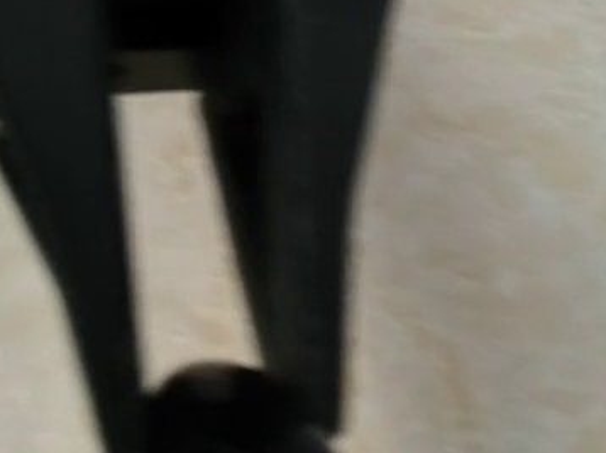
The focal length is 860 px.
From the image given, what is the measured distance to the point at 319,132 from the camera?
116mm

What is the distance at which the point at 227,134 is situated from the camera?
14.7 cm

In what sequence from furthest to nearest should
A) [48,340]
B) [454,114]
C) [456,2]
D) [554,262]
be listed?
[456,2]
[454,114]
[554,262]
[48,340]

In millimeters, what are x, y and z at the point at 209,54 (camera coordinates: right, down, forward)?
(-17, -30, 151)

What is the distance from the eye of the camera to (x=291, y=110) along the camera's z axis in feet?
0.380

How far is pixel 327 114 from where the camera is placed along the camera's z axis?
117 mm

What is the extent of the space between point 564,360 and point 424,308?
0.236 feet

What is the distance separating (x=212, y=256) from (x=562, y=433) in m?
0.184

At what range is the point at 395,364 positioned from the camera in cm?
39.5

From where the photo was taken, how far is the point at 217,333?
0.394 meters

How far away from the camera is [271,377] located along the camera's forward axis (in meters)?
0.117

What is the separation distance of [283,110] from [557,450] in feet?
1.011

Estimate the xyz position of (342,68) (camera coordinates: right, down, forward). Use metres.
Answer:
(0.006, -0.022, 0.117)

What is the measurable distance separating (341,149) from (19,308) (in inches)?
12.09

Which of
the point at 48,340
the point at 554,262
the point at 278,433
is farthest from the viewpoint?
the point at 554,262

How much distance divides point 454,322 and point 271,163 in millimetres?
309

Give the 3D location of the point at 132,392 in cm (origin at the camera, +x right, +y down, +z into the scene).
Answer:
(-2.2, 2.2, 11.1)

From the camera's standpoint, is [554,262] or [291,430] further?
[554,262]

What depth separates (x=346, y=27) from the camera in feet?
0.385

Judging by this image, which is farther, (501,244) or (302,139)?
(501,244)

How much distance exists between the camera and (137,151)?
458 mm

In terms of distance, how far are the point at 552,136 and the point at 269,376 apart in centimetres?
42.3

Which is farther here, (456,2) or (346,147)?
(456,2)
